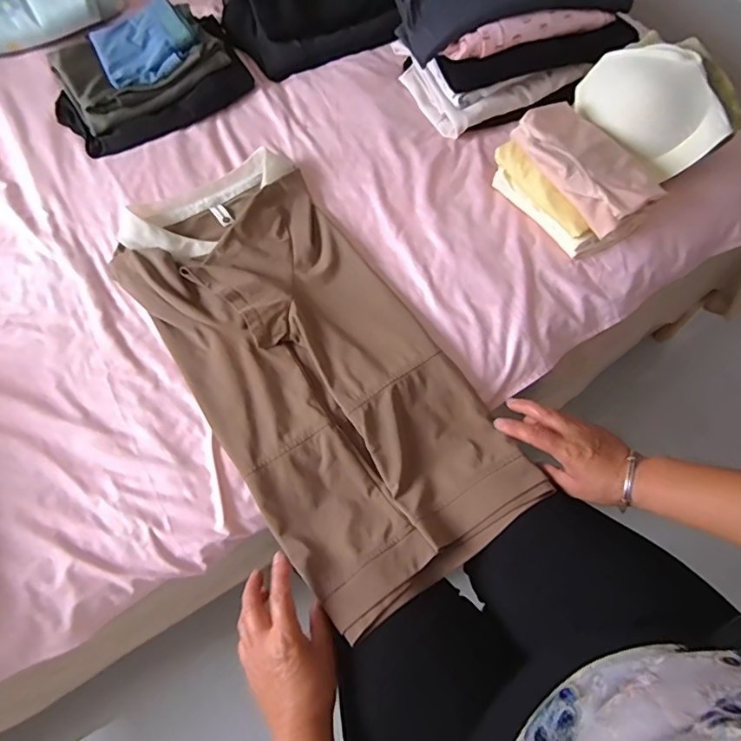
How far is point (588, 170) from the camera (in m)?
0.667
